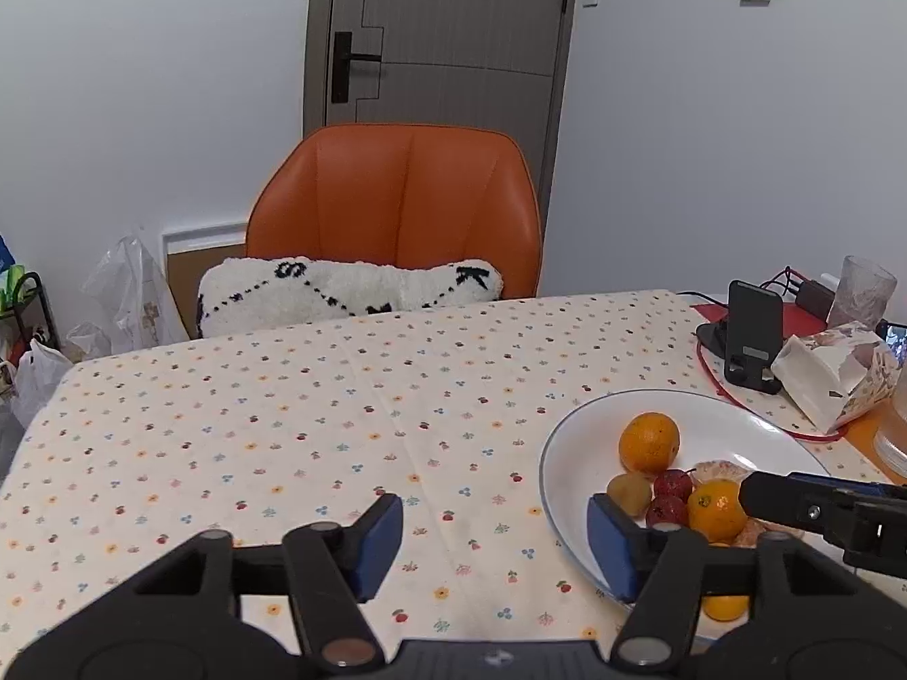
Question: With columns numbered from the left edge, is the column shift that would bring the orange at (x=651, y=438) to the centre positive or negative?
Answer: Negative

Question: Dragging the orange at (x=651, y=438) to the left in the image: away from the centre or toward the centre?
Answer: Toward the centre

